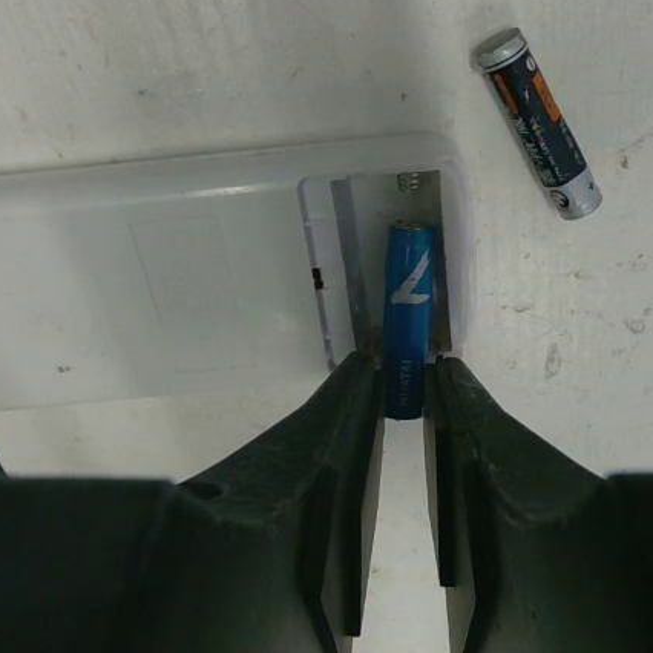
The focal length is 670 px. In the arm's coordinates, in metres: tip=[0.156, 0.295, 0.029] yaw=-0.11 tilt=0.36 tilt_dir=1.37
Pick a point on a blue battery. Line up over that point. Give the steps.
Blue battery: pixel (408, 261)
Spot straight below the gripper: (401, 365)
Gap right in the image ~ 0.002 m
Gap up in the image ~ 0.026 m
Image right, in the arm's axes = (cos(yaw), sin(yaw)) = (cos(-0.11), sin(-0.11)) = (0.994, -0.110)
Image up, in the arm's axes = (-sin(yaw), cos(yaw)) = (0.110, 0.994)
Move = gap right * image right + gap up * image up = 0.002 * (0.994, -0.110) + 0.026 * (0.110, 0.994) = (0.005, 0.026) m
Target = tip + move = (0.156, 0.295) + (0.005, 0.026) = (0.161, 0.321) m
Distance to move = sqrt(0.005**2 + 0.026**2) = 0.026 m
Lined up before moving (within 0.02 m)? 0.026 >= 0.02, so no
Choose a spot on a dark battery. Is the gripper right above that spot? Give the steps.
Dark battery: pixel (503, 55)
Spot straight below the gripper: (401, 365)
Gap right in the image ~ 0.020 m
Gap up in the image ~ 0.065 m
Image right, in the arm's axes = (cos(yaw), sin(yaw)) = (cos(-0.11), sin(-0.11)) = (0.994, -0.110)
Image up, in the arm's axes = (-sin(yaw), cos(yaw)) = (0.110, 0.994)
Move = gap right * image right + gap up * image up = 0.020 * (0.994, -0.110) + 0.065 * (0.110, 0.994) = (0.027, 0.062) m
Target = tip + move = (0.156, 0.295) + (0.027, 0.062) = (0.183, 0.357) m
Distance to move = sqrt(0.027**2 + 0.062**2) = 0.068 m
Lined up (within 0.02 m)? 0.068 >= 0.02, so no
